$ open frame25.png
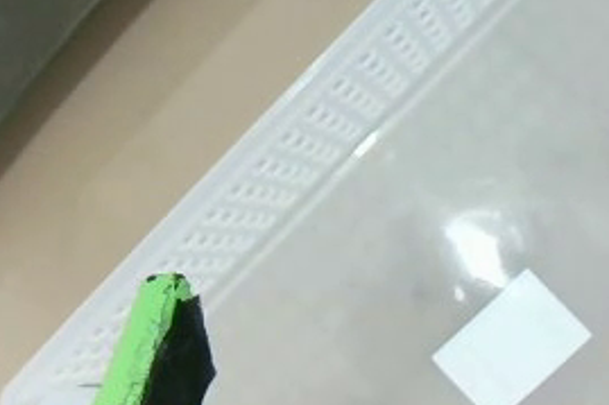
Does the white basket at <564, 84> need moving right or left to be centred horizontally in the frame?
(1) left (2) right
(1) left
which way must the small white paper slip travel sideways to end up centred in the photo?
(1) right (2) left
(2) left
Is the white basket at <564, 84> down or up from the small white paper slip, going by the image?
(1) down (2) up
(2) up
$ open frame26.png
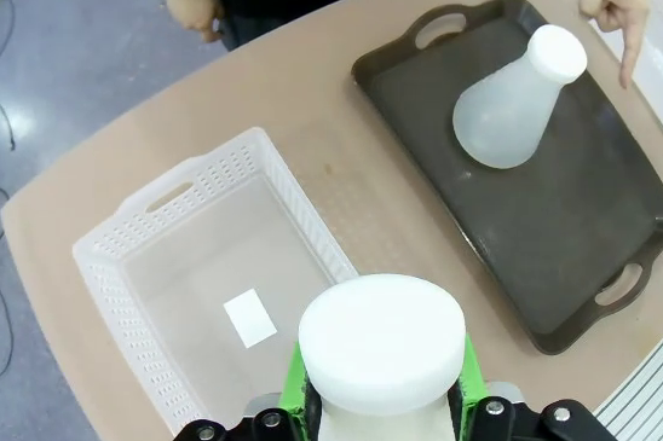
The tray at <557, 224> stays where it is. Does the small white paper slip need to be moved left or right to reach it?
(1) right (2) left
(1) right
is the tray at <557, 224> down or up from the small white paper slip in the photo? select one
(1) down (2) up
(2) up
